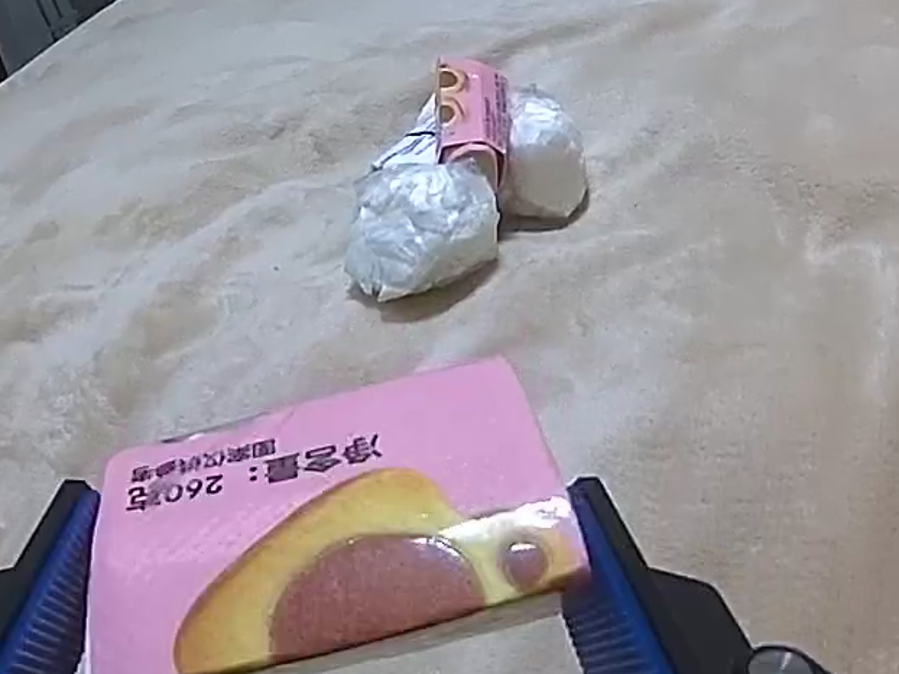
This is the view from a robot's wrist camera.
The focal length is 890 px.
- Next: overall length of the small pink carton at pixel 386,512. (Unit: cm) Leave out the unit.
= 5.8
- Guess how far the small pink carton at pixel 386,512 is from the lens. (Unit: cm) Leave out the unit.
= 10.2
